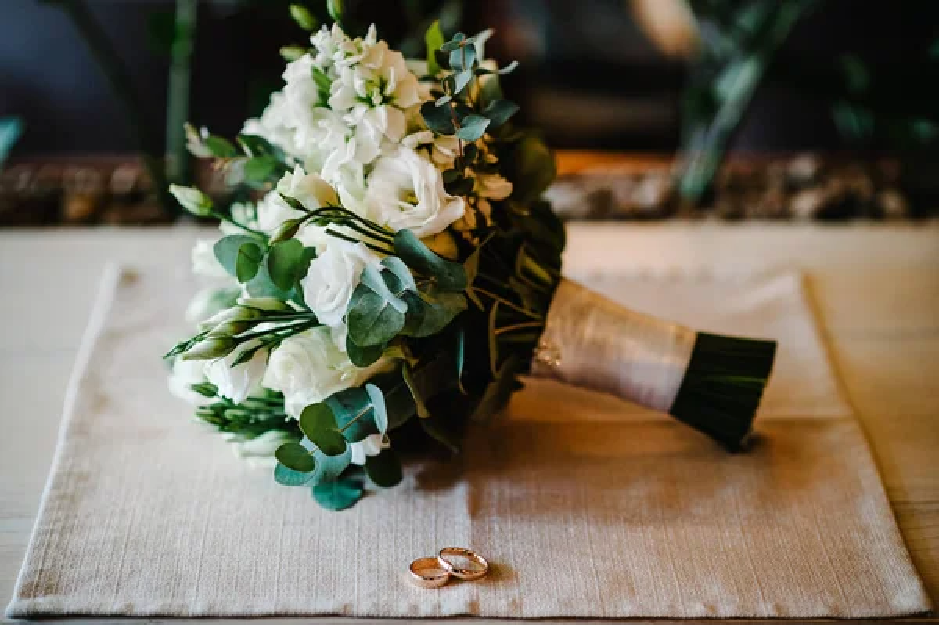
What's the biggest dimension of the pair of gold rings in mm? 37
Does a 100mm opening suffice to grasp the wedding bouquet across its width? No
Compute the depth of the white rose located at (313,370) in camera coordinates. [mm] 668
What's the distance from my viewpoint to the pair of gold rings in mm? 680
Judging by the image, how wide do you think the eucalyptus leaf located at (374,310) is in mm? 36
